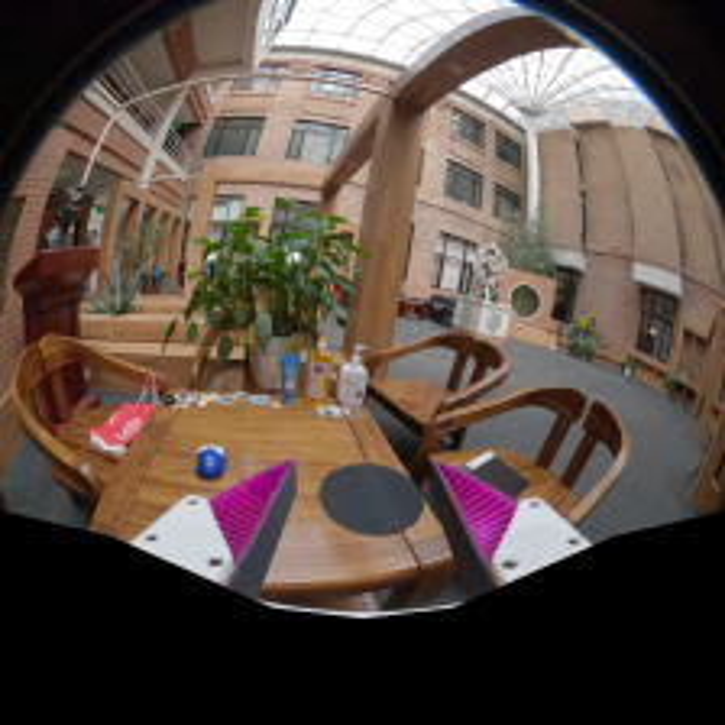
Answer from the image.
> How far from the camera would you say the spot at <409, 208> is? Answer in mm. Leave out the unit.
1790
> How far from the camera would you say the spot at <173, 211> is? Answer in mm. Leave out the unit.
5476
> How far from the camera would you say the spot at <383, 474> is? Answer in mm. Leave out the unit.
606
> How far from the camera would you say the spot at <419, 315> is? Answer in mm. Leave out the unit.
7521
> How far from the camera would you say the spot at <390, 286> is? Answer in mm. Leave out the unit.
1954
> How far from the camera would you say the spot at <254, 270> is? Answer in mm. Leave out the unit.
1116
